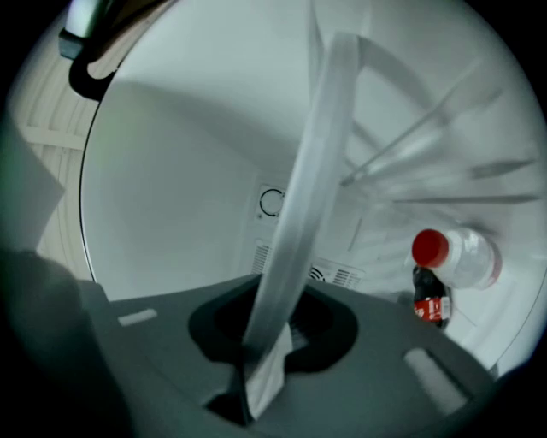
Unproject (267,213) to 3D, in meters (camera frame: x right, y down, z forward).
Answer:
(-0.012, -0.005, 0.209)

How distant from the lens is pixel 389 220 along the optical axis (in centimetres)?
16.4

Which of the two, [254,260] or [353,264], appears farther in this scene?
[254,260]

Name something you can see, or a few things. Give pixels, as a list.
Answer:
- dark cola bottle [429,304]
- red cap [429,248]

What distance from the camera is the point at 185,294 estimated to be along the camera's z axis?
0.174ft

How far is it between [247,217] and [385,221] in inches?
8.77

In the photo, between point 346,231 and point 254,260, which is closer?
point 346,231

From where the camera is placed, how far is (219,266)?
174 millimetres

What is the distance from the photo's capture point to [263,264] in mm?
221

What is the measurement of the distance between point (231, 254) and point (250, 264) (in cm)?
4.8

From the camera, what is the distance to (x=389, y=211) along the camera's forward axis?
16.2cm

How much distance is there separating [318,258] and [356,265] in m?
0.067

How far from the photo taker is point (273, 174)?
19.5 cm

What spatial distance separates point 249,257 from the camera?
0.221 meters

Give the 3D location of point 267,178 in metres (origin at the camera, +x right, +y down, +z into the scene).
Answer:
(-0.012, -0.060, 0.200)

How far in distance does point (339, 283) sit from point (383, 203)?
0.147 m

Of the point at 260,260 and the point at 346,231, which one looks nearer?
the point at 346,231

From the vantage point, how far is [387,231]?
0.166 metres
